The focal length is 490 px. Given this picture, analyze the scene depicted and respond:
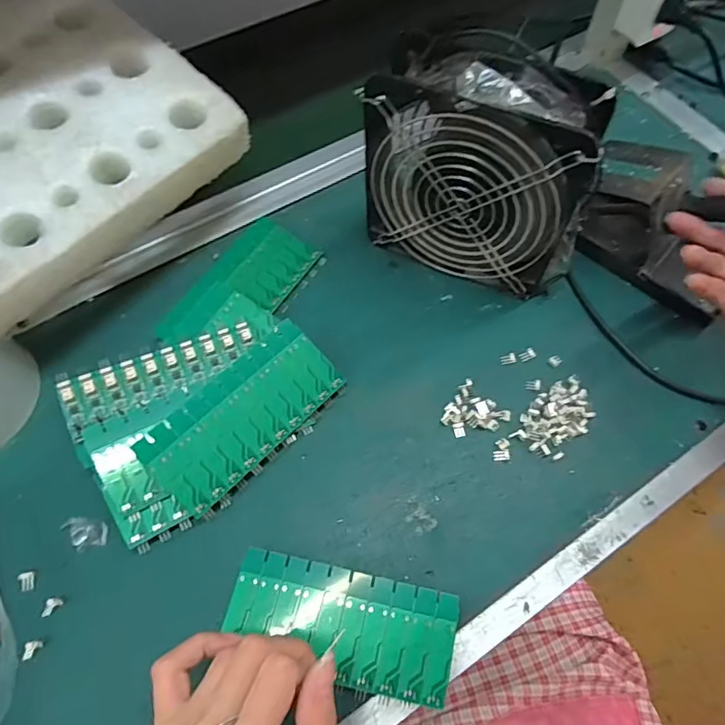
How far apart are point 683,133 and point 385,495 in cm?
47.8

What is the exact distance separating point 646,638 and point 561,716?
2.468 feet

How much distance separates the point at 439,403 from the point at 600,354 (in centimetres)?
13.6

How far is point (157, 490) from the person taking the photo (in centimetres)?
32.4

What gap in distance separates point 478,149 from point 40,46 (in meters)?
0.330

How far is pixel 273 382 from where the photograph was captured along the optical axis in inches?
13.86

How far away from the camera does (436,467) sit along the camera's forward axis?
0.344 metres

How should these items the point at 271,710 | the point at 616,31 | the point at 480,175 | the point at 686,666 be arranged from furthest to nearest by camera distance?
the point at 686,666, the point at 616,31, the point at 480,175, the point at 271,710

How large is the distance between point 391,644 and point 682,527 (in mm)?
1015

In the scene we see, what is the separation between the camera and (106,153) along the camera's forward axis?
1.184ft

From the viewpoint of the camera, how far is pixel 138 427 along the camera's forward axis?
330mm

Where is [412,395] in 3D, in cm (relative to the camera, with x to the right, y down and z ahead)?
(3.9, 2.7, 37.0)

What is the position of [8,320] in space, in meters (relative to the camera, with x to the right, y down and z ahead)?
(-0.224, -0.024, 0.329)

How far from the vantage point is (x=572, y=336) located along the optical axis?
39.0cm

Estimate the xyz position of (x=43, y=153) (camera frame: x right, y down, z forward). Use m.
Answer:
(-0.215, -0.138, 0.359)

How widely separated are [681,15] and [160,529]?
0.612 metres

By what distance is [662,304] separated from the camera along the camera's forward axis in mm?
401

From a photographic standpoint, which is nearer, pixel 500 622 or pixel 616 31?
pixel 500 622

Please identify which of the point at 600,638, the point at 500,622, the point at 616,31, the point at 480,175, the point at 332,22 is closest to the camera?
the point at 500,622

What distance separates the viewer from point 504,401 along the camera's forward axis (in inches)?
14.28

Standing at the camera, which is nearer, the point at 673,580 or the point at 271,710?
the point at 271,710

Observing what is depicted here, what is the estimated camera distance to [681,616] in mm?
935

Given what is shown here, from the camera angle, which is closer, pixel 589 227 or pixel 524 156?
pixel 524 156
